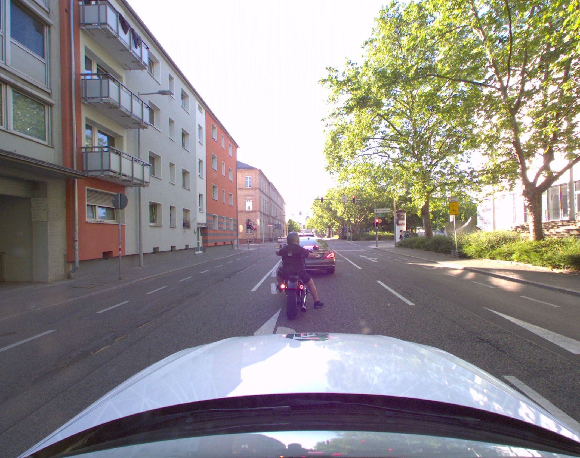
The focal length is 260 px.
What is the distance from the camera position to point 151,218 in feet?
51.3

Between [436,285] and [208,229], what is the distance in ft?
63.0

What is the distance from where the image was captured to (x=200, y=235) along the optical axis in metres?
22.5

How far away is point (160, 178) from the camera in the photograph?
15.9 metres

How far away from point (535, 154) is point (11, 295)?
19774 millimetres

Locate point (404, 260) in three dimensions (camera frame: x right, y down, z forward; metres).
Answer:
(6.54, 1.78, 14.64)

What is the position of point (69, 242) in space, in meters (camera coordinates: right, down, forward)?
(-7.90, 0.48, 9.96)

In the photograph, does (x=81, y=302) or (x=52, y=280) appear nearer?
(x=81, y=302)

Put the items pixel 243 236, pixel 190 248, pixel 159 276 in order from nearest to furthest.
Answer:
pixel 159 276 < pixel 190 248 < pixel 243 236

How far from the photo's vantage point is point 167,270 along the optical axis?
41.4 ft

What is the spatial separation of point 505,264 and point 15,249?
60.6 ft

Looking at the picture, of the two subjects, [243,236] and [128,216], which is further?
[243,236]

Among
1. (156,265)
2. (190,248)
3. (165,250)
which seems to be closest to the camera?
(156,265)

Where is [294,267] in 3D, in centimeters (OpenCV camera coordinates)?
(9, 72, 500)

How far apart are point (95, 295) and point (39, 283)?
9.38 ft

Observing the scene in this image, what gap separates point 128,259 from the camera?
43.5 ft

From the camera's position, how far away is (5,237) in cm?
966

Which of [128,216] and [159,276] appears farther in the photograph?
[128,216]

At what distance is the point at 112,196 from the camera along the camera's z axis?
12.4 m

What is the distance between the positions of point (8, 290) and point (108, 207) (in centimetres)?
510

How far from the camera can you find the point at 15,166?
316 inches

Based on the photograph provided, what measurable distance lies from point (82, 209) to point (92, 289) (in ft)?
11.8

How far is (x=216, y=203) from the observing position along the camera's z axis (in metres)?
25.2
